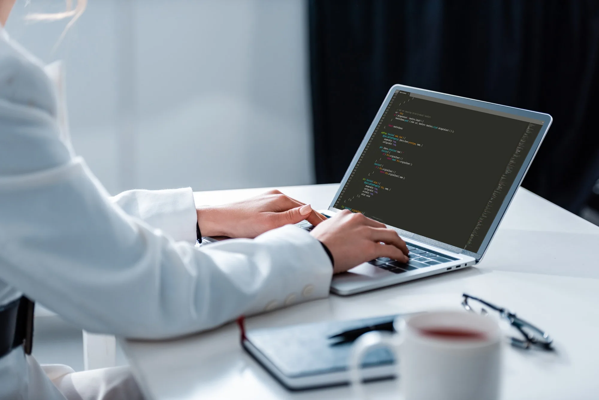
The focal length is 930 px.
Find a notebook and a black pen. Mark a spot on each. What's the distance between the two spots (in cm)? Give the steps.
Notebook: pixel (315, 354), depth ~ 89.9 cm
Black pen: pixel (362, 331), depth ~ 93.2 cm
Offset across the image ~ 5.1 cm
Depth offset = 93.2 - 89.9 = 3.3 cm
Total distance = sqrt(offset across the image**2 + depth offset**2) = sqrt(5.1**2 + 3.3**2) = 6.1 cm
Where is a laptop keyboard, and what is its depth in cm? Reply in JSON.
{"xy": [399, 266], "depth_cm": 115.3}
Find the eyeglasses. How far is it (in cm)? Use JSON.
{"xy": [515, 322], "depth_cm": 98.2}
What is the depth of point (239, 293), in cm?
99.0
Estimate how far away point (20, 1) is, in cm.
105.1
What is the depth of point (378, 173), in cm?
136.3
